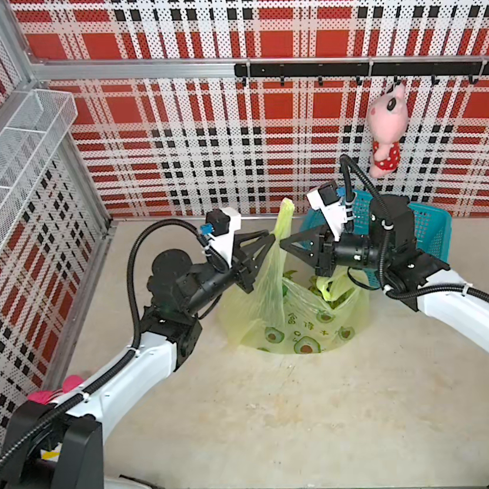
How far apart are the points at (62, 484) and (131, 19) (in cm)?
82.4
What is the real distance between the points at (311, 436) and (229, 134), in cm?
72.6
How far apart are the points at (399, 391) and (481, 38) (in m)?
0.754
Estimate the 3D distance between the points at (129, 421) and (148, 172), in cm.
64.1
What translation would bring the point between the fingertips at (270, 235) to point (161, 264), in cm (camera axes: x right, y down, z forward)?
-15.0, 5.0, -14.0
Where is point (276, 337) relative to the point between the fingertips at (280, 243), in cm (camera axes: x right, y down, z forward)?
-1.1, 18.9, 12.7
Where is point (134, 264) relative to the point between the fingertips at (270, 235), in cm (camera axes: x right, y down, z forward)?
-20.9, 5.1, -8.1
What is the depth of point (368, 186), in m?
0.581
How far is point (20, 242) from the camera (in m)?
0.906
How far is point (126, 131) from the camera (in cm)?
105.8
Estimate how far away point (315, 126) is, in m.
1.060
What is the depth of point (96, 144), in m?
1.087
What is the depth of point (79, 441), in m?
0.426
